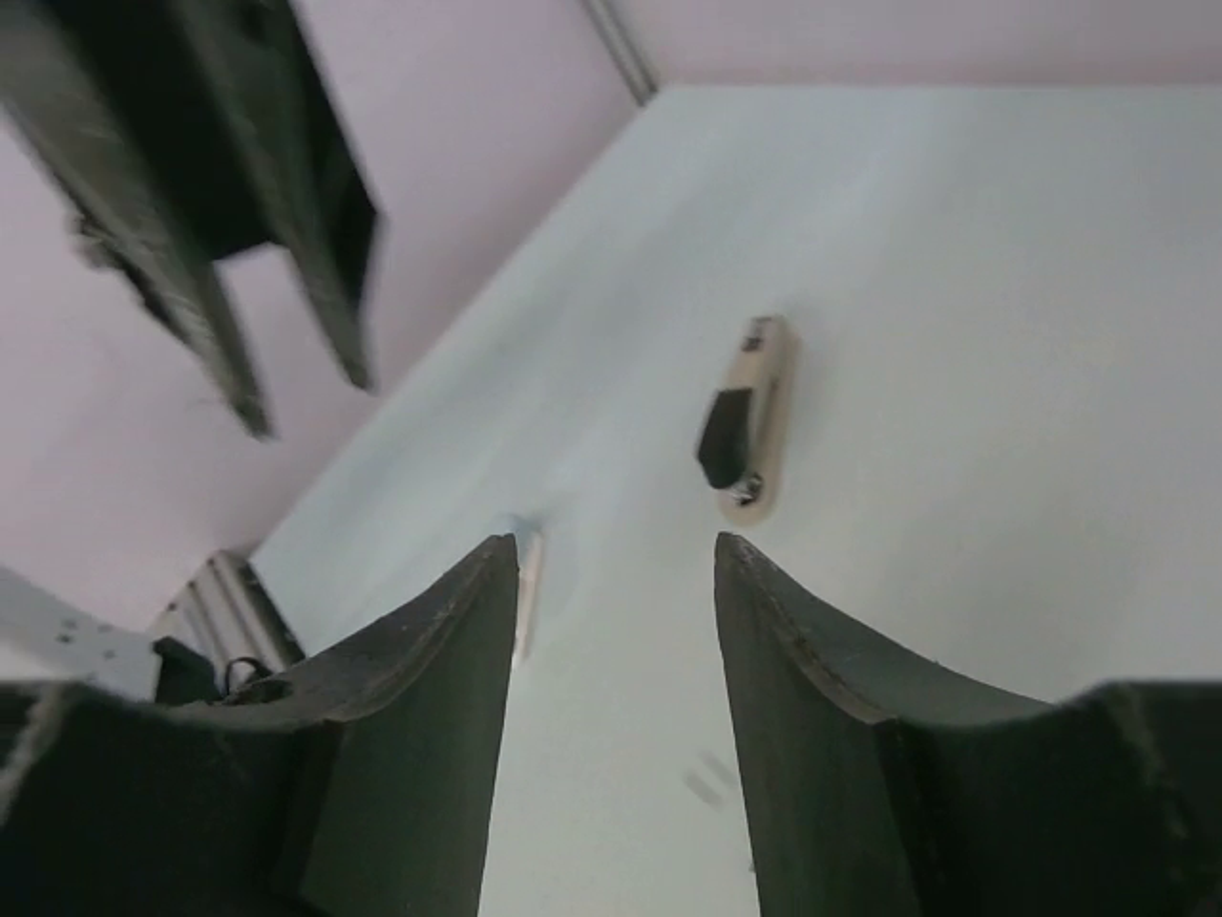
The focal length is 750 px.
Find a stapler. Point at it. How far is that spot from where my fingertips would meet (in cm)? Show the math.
Where the fingertips would meet: pixel (613, 548), depth ≈ 14.9 cm
Stapler: pixel (739, 447), depth ≈ 46.2 cm
Forward = object depth - fingertip depth = 46.2 - 14.9 = 31.3 cm
Right of the fingertips ≈ 7.5 cm
Down from the fingertips ≈ -2.7 cm
Total distance = sqrt(forward^2 + right^2 + down^2) = sqrt(31.3^2 + 7.5^2 + (-2.7)^2) = 32.3 cm
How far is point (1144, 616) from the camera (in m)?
0.341
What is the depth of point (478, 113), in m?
0.779
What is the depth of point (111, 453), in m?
0.684
